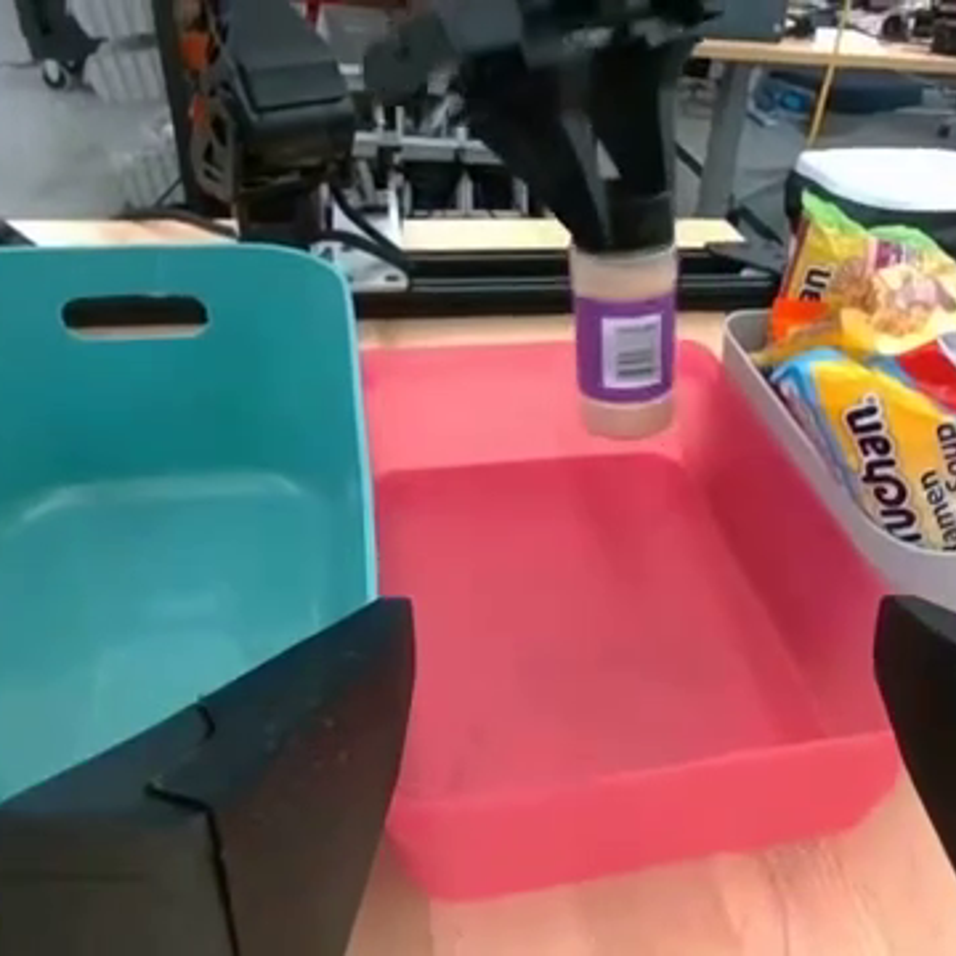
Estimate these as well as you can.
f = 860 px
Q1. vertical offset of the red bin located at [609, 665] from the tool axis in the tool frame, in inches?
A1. down 6 in

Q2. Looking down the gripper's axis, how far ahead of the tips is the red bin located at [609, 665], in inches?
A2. around 8 in

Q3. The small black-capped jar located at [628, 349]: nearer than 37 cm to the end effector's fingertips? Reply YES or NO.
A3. YES

